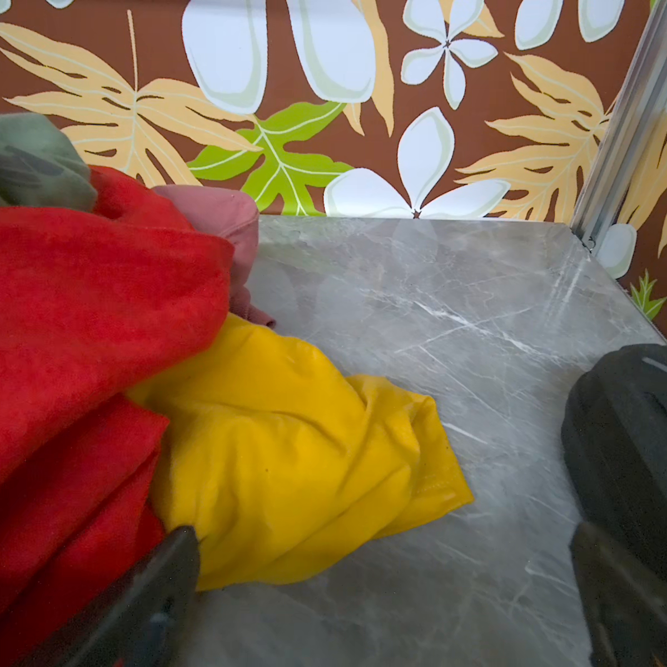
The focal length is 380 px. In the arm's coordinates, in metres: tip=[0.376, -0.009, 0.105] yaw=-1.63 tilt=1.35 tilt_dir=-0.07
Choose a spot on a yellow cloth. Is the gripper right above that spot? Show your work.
Yellow cloth: pixel (310, 462)
Going straight down, the gripper lands at: (368, 650)
Error right in the image ≈ -0.026 m
Error up in the image ≈ 0.046 m
Image right, in the arm's axes = (cos(yaw), sin(yaw)) = (cos(-1.63), sin(-1.63)) = (-0.059, -0.998)
Image up, in the arm's axes = (-sin(yaw), cos(yaw)) = (0.998, -0.059)
Move = error right * image right + error up * image up = -0.026 * (-0.059, -0.998) + 0.046 * (0.998, -0.059) = (0.047, 0.023) m
Goal = tip + move = (0.376, -0.009) + (0.047, 0.023) = (0.423, 0.014) m
Distance to move = sqrt(0.047^2 + 0.023^2) = 0.052 m
Lined up (within 0.02 m)? 0.052 >= 0.02, so no
